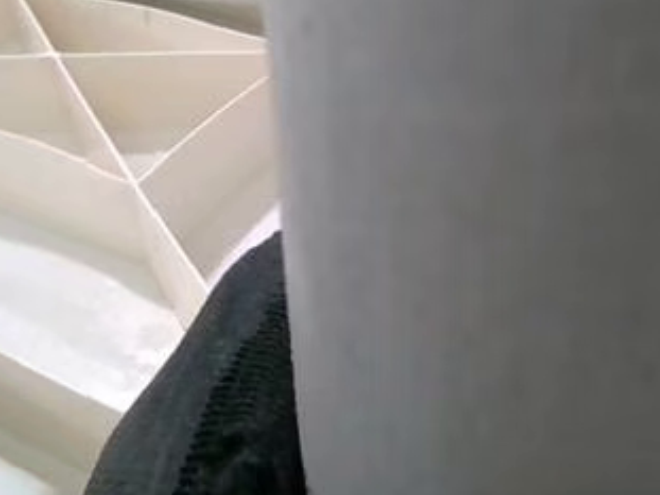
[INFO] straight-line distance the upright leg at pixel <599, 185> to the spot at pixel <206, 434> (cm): 3.2
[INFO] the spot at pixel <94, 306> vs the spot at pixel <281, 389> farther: spot at pixel <94, 306>
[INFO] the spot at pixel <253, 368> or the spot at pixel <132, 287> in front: spot at pixel <253, 368>
